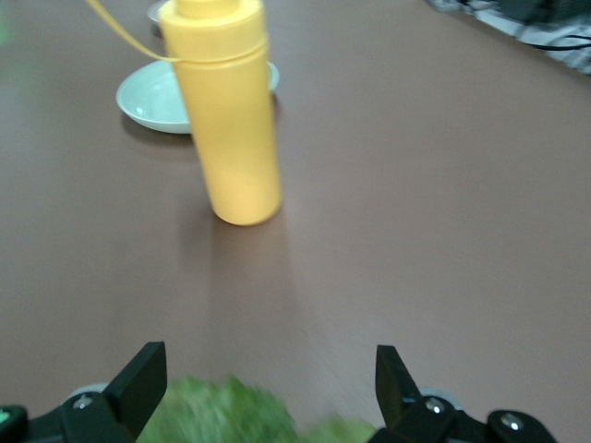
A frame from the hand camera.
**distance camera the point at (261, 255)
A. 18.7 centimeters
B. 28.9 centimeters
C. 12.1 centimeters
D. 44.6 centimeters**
B. 28.9 centimeters

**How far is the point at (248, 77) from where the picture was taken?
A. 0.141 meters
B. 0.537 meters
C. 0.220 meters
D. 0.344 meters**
C. 0.220 meters

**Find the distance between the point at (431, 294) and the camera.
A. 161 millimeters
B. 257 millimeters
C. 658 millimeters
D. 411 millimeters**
B. 257 millimeters

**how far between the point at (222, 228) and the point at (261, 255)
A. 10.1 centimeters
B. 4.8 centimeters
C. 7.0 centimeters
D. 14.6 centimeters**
B. 4.8 centimeters

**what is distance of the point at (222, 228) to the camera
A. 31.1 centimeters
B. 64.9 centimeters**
A. 31.1 centimeters

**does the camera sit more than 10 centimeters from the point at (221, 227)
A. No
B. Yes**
B. Yes

